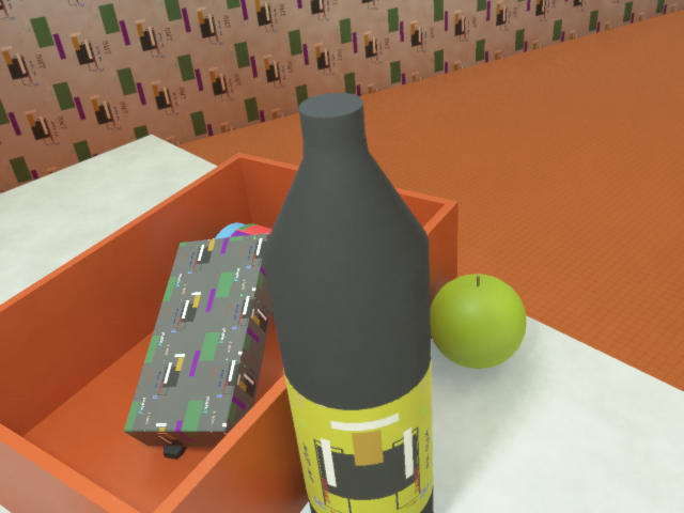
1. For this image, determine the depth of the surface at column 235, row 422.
498 millimeters.
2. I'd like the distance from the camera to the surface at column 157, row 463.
531 millimeters.
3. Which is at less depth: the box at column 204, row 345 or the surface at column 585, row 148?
The box at column 204, row 345.
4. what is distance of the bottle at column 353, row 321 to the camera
322 millimeters.
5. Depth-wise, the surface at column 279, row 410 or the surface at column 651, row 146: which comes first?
The surface at column 279, row 410.
